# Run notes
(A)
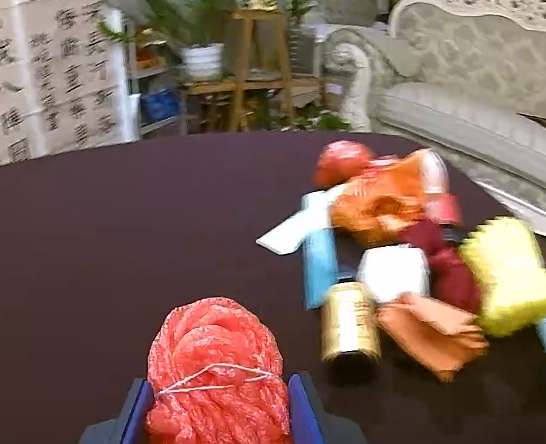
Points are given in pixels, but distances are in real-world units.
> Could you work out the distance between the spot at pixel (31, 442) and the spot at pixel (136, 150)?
Roughly 34.5 centimeters in a straight line.
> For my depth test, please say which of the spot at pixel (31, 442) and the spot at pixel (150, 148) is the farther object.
The spot at pixel (150, 148) is further.
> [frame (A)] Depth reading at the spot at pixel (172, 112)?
Close to 167.8 centimeters.
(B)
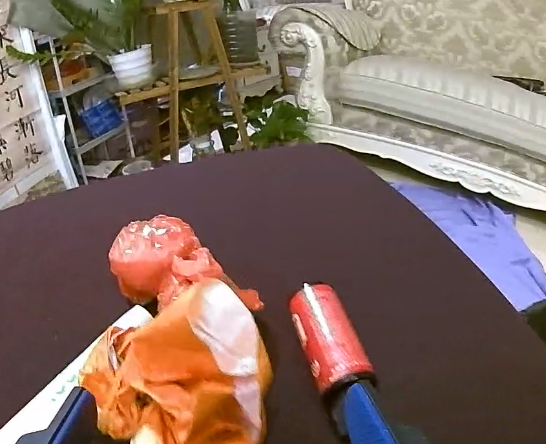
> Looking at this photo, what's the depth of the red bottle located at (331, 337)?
Looks like 15.4 centimeters.
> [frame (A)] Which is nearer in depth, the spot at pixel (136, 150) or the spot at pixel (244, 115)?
The spot at pixel (136, 150) is in front.
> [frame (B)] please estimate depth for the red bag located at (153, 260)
It's 17.1 centimeters away.
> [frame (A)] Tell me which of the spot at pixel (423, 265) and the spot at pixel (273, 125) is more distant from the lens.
The spot at pixel (273, 125) is the farther one.
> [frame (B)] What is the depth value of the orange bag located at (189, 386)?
Roughly 10.4 centimeters from the viewpoint.
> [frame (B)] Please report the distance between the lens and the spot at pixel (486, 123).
Maybe 130.4 centimeters.
